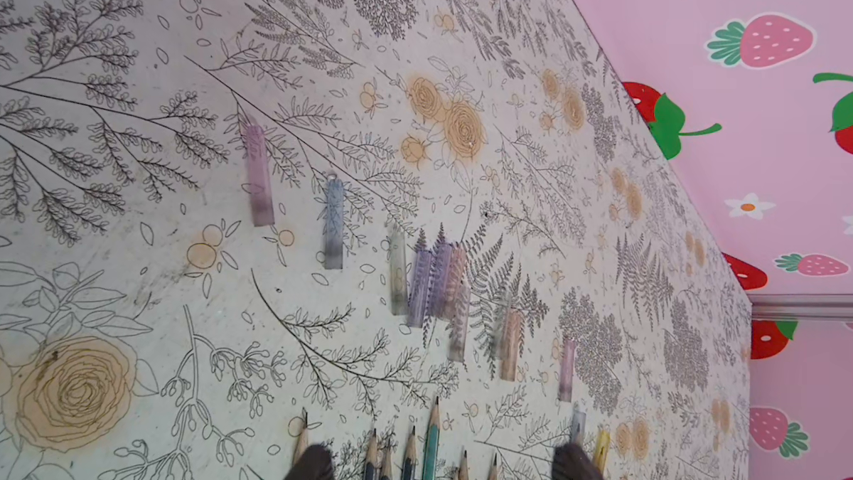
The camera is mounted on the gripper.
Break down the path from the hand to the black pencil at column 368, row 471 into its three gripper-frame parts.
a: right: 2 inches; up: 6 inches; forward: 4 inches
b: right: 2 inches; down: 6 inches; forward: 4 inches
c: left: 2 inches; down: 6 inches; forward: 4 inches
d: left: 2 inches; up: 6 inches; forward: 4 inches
c
